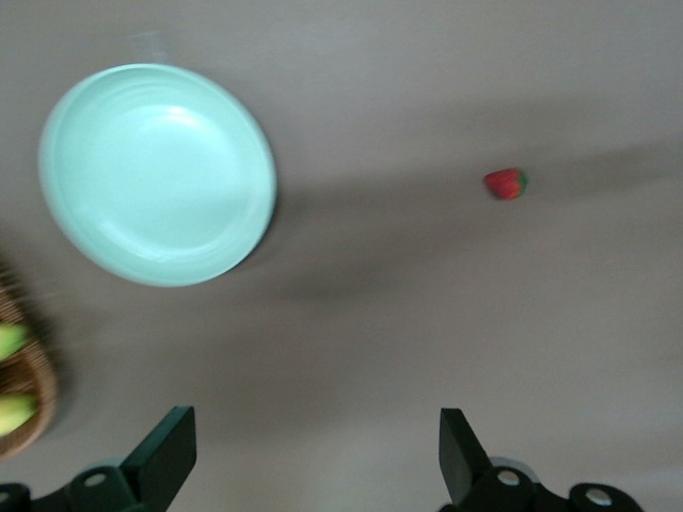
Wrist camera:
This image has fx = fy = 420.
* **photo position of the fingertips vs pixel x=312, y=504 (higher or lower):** higher
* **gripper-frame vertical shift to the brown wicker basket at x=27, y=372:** 3.2 inches down
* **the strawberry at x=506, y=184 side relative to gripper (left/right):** right
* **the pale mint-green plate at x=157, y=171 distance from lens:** 15.2 inches
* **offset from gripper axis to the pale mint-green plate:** 6.5 inches to the left, then 5.0 inches up
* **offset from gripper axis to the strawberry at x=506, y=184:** 6.5 inches to the right, then 4.5 inches up
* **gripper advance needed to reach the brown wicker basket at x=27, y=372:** 10.5 inches
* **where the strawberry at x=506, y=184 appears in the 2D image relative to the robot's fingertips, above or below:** above
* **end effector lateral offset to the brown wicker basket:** 13.0 inches to the left
